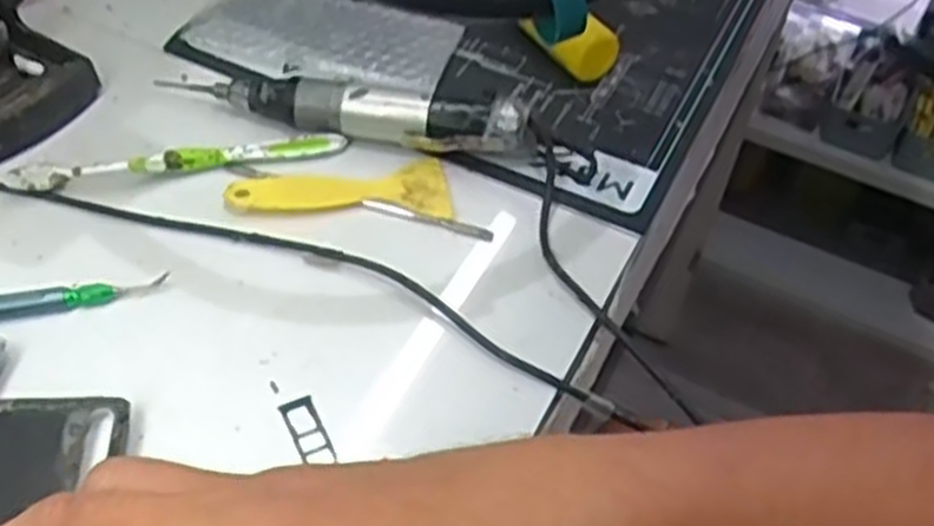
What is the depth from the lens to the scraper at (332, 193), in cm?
52.4
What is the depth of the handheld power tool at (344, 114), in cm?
55.7
